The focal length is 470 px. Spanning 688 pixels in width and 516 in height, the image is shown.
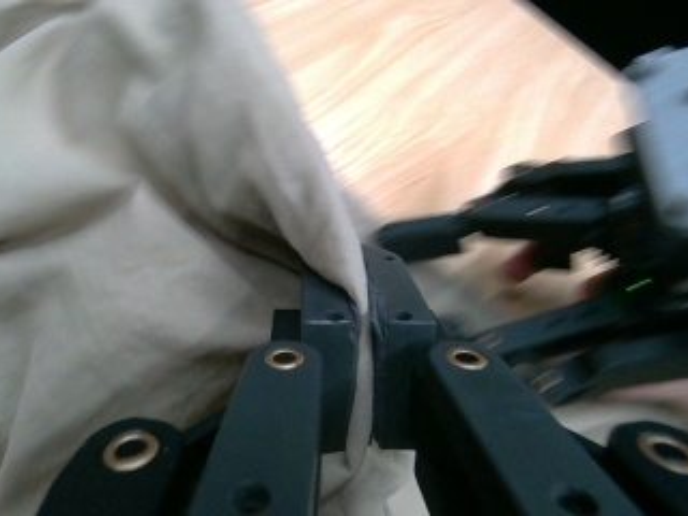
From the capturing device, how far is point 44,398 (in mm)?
129

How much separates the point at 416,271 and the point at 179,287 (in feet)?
0.391

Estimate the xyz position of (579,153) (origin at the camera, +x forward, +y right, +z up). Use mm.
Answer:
(332, 159, 71)

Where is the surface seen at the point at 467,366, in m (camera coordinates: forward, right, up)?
(0.071, 0.018, -0.016)

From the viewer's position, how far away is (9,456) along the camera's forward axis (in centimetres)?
11.9

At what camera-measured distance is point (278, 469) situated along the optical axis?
0.165 feet

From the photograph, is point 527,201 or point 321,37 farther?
point 321,37

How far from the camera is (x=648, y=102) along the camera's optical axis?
0.437 feet

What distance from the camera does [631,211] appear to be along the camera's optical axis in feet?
0.556

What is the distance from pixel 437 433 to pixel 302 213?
5.4 centimetres

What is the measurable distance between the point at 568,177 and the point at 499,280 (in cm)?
7.5

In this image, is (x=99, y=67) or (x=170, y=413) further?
(x=99, y=67)

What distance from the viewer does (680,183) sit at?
5.21 inches

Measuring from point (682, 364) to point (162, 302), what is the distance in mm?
166

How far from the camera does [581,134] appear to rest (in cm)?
34.4

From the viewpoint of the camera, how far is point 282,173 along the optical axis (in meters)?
0.112

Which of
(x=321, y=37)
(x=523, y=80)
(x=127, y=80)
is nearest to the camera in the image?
(x=127, y=80)

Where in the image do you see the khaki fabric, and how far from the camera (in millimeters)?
[276, 181], 112 millimeters
